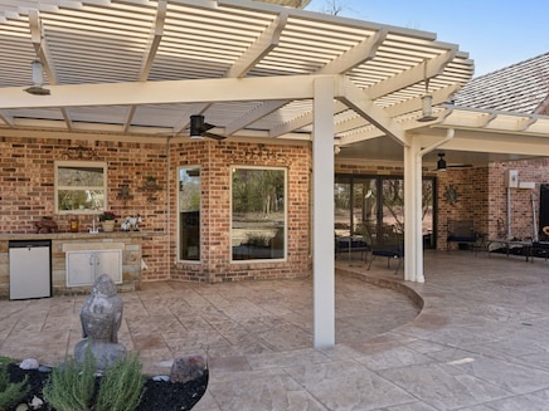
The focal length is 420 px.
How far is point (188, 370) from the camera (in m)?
3.098
